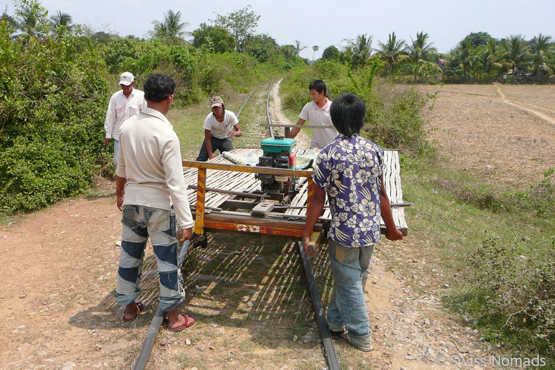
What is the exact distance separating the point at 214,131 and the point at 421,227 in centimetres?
340

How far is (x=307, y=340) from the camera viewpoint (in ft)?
11.7

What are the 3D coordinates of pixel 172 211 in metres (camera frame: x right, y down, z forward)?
(-0.81, 0.20, 3.38)

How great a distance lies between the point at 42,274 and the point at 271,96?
71.6 ft

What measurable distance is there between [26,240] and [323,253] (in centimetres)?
391

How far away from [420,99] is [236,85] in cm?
1210

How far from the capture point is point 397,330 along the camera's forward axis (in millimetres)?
3818

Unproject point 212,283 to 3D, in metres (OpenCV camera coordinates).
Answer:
(-0.67, 1.02, 4.56)

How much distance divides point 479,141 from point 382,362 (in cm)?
1422

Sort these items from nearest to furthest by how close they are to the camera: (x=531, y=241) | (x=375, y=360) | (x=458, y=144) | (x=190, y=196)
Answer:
1. (x=375, y=360)
2. (x=190, y=196)
3. (x=531, y=241)
4. (x=458, y=144)

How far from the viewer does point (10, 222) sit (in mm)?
6480

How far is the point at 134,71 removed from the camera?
19812 millimetres

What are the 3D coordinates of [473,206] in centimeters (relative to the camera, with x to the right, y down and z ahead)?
(403, 43, 910)

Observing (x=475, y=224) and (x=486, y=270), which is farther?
(x=475, y=224)

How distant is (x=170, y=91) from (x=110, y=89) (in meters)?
6.71

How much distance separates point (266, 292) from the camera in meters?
4.41

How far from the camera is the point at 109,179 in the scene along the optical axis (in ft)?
28.3

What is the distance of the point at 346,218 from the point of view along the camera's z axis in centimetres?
321

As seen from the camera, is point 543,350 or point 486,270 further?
point 486,270

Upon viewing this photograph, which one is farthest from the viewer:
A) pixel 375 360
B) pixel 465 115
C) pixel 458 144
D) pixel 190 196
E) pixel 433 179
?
pixel 465 115

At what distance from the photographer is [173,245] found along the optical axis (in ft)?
11.4

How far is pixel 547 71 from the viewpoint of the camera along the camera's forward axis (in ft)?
173

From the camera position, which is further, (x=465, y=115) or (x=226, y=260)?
(x=465, y=115)
